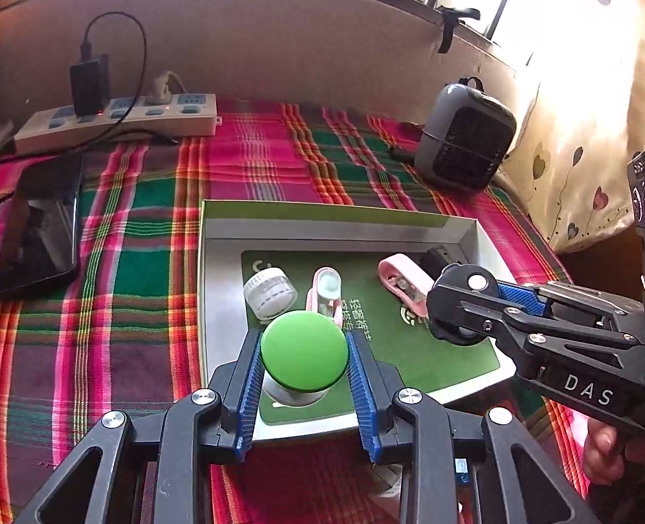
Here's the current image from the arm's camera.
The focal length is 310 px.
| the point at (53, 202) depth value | 172 millimeters |
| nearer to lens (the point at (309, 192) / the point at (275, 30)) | the point at (309, 192) |
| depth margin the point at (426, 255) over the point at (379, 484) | 108 millimeters |
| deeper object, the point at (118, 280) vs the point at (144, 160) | the point at (144, 160) |
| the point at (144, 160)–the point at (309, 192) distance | 161 millimeters |
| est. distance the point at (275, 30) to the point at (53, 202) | 339 millimeters |
